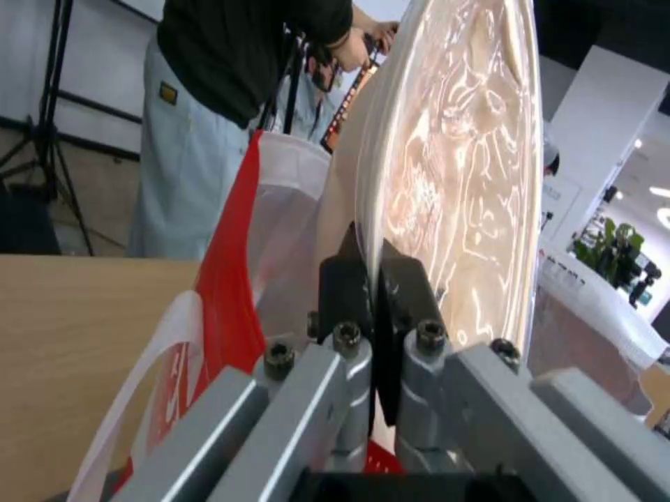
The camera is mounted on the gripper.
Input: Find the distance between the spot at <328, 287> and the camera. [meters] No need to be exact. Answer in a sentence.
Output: By my estimate, the spot at <328, 287> is 0.12 m from the camera.
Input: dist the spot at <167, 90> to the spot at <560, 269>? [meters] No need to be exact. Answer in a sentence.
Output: From the spot at <167, 90> to the spot at <560, 269> it is 0.90 m.
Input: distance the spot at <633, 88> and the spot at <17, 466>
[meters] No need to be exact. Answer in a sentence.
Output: The Euclidean distance from the spot at <633, 88> to the spot at <17, 466> measures 5.94 m.
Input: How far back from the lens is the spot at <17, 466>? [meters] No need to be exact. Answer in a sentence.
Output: In camera coordinates, the spot at <17, 466> has a depth of 0.28 m.
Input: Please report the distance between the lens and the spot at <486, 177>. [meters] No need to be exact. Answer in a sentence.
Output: The z-distance from the camera to the spot at <486, 177> is 0.19 m.
